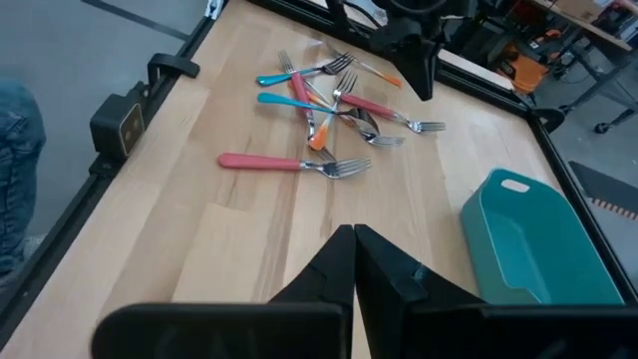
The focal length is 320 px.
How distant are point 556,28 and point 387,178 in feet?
11.16

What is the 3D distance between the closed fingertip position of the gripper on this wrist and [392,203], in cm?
34.0

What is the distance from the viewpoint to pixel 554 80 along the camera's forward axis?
3621 mm

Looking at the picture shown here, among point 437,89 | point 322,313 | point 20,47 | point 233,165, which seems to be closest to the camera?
point 322,313

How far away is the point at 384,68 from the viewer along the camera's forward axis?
2.162ft

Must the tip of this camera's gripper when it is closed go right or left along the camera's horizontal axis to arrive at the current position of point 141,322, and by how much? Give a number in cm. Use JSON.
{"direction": "left", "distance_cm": 3.0}

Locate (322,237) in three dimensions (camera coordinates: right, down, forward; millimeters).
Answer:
(0, 65, 365)

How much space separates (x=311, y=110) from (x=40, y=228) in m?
1.04

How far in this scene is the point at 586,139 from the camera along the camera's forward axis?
3109mm

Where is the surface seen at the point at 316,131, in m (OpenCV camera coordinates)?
(-0.008, -0.070, 0.465)

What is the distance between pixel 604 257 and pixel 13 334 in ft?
2.48

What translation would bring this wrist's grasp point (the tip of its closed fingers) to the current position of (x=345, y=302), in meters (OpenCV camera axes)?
(-0.006, 0.004, -0.050)

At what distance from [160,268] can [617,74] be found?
4016mm

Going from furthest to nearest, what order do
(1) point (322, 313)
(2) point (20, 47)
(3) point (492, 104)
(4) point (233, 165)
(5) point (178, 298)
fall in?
(2) point (20, 47) > (3) point (492, 104) > (4) point (233, 165) > (5) point (178, 298) > (1) point (322, 313)

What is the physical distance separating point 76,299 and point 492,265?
414 millimetres

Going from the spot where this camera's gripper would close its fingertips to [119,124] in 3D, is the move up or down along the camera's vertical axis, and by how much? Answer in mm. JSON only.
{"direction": "up", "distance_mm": 70}

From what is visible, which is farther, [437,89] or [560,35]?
[560,35]

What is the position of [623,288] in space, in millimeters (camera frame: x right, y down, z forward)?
(470, 170, 499)

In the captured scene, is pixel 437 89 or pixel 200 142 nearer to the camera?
pixel 200 142

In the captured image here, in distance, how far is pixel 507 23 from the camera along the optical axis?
2.90 metres

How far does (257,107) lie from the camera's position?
453mm

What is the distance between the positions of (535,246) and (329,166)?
1.080 feet

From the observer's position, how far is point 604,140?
326.8cm

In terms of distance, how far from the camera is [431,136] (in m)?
0.58

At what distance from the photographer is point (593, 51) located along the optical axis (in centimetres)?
326.9

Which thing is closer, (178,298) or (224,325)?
(224,325)

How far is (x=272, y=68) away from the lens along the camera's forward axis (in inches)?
20.46
